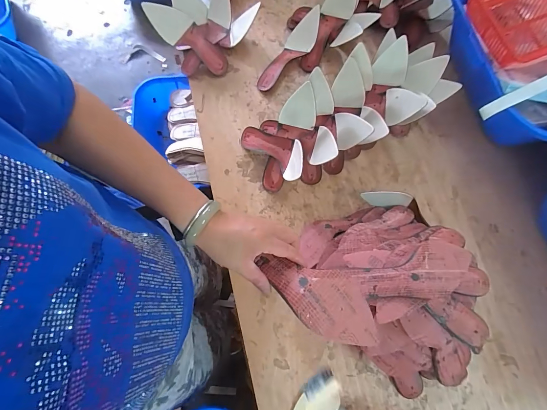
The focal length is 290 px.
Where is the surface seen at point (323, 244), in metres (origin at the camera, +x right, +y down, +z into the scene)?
(0.107, 0.085, 0.625)

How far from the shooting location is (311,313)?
35.6cm

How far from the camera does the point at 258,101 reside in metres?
0.803

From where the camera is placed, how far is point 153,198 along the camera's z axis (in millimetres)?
364

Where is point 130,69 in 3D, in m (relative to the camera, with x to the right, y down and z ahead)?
(-0.858, -0.814, 1.758)

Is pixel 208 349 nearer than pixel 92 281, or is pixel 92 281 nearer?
pixel 92 281

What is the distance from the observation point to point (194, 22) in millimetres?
809

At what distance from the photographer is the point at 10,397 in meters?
0.157

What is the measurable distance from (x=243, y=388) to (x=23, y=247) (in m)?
1.243

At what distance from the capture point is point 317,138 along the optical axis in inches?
26.28

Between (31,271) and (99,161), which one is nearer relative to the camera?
(31,271)

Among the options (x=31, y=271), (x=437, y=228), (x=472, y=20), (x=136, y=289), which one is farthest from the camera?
(x=472, y=20)

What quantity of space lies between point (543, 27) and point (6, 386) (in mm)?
1088

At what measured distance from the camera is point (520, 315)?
0.648 m

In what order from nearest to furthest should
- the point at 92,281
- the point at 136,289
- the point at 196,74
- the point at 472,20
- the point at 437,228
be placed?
the point at 92,281, the point at 136,289, the point at 437,228, the point at 472,20, the point at 196,74

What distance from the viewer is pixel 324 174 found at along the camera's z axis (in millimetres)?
738

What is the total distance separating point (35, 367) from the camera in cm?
17.0

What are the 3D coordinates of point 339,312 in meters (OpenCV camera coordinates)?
(0.083, 0.135, 0.369)

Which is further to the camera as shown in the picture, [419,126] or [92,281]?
[419,126]

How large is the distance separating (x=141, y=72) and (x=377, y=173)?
1.633 m

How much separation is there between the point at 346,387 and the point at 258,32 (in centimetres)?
94.3

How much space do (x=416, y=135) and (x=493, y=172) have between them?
21.0 centimetres

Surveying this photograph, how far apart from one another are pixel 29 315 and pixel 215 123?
0.662 m
